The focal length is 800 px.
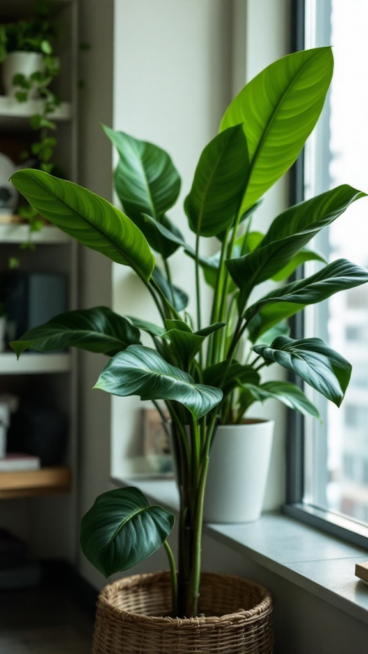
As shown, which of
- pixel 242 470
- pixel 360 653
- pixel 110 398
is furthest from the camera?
pixel 110 398

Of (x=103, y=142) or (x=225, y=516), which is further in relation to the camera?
(x=103, y=142)

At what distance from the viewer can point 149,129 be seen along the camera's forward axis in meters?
2.32

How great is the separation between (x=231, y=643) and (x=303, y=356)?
582 millimetres

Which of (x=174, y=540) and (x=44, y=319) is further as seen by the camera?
(x=44, y=319)

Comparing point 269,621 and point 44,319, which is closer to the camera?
point 269,621

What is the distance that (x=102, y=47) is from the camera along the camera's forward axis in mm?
2412

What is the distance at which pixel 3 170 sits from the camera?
8.38ft

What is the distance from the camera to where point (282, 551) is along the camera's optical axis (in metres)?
1.74

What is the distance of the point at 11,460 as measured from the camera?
8.16ft

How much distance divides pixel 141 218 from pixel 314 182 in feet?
1.78

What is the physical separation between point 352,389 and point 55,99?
1986 mm

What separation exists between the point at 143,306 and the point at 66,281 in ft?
1.40

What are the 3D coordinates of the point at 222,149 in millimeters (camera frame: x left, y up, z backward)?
(-76, 355, -1601)

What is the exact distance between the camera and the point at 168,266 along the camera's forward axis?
233 centimetres

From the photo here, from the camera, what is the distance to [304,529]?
1976 millimetres

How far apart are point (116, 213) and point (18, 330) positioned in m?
1.21

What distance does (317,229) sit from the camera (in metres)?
1.43

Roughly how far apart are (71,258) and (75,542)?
92cm

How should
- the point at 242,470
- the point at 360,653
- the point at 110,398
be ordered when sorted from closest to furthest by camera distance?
1. the point at 360,653
2. the point at 242,470
3. the point at 110,398

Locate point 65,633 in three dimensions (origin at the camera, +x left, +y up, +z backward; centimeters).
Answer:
(33, -86, -224)

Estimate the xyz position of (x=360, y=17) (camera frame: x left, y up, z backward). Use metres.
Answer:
(-0.48, 0.85, -2.19)

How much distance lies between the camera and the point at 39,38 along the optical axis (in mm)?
2516
